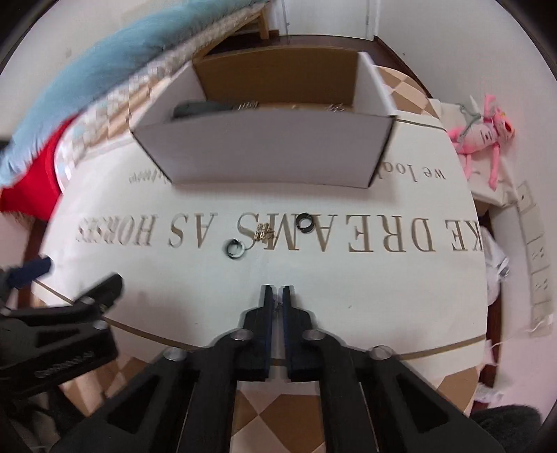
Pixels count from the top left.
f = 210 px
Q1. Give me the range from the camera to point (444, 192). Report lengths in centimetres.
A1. 14.8 centimetres

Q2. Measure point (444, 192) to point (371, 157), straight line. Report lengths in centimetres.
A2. 9.4 centimetres

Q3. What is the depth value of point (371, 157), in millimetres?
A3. 124 millimetres

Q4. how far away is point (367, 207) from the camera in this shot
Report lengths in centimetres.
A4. 15.1 centimetres

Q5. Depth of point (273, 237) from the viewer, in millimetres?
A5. 150 millimetres

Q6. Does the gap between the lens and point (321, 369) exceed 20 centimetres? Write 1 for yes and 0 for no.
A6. 0

